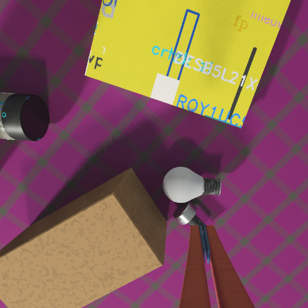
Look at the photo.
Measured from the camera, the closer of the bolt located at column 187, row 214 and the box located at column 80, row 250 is the box.
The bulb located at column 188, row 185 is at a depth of 15.8 cm.
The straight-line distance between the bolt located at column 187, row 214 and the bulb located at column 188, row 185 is 2.9 cm.
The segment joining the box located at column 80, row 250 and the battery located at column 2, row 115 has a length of 10.0 cm.
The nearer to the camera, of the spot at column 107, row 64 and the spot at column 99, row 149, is the spot at column 107, row 64.
